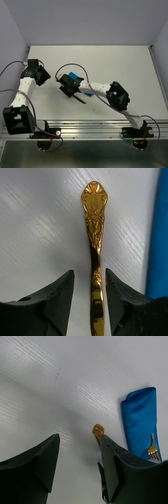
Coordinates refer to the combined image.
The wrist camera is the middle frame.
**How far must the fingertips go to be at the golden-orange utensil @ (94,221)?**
5.4 cm

